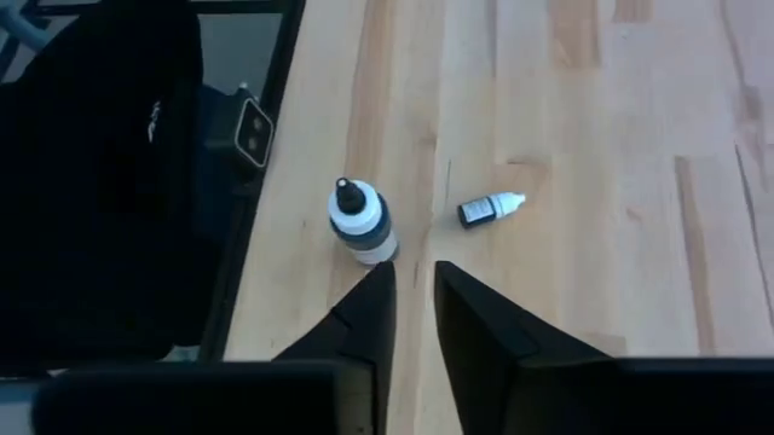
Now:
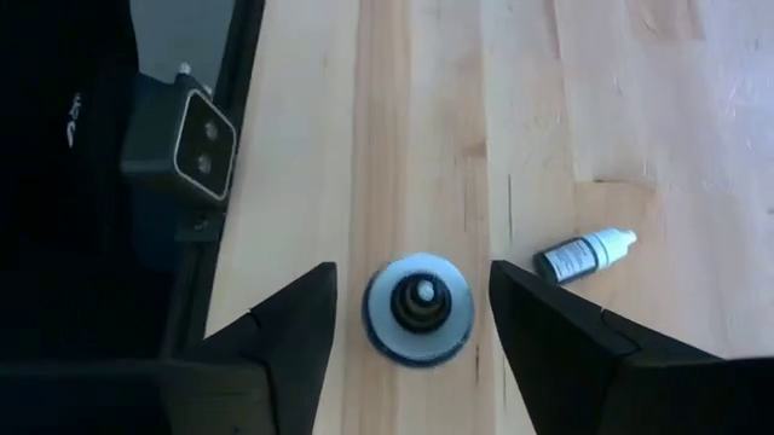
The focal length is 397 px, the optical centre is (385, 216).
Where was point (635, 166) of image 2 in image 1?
[537, 154]
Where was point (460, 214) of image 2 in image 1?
[414, 183]
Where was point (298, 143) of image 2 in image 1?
[312, 134]
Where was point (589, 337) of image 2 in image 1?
on the gripper
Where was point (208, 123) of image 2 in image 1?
[255, 119]
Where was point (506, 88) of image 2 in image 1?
[454, 100]
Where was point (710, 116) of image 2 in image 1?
[596, 121]
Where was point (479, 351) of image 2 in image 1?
[418, 266]
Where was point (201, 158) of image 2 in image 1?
[250, 141]
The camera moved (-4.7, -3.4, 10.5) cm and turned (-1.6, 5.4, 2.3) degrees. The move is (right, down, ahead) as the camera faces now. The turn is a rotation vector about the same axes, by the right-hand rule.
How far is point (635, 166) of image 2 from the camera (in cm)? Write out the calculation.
In image 1: (537, 154)
Lens distortion: small
With the camera's turn undone = (537, 154) rotated by (1.6, -5.4, -2.3) degrees = (493, 139)
Parallax in x = 493 − 635 = -142 px
Pixels from centre = 493 − 385 = 108 px
Depth = (focal length × move right − pixels from centre × move ahead) / parallax = (397 × (-4.7) − 108 × 10.5) / (-142) = (-1865.9 − 1134) / (-142) = -2999.9 / (-142) = 21.1 cm
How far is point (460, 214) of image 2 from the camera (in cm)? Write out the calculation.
In image 1: (414, 183)
Lens distortion: small
With the camera's turn undone = (414, 183) rotated by (1.6, -5.4, -2.3) degrees = (375, 172)
Parallax in x = 375 − 460 = -85 px
Pixels from centre = 375 − 385 = -10 px
Depth = (focal length × move right − pixels from centre × move ahead) / parallax = (397 × (-4.7) − (-10) × 10.5) / (-85) = (-1865.9 − (-105)) / (-85) = -1760.9 / (-85) = 20.7 cm
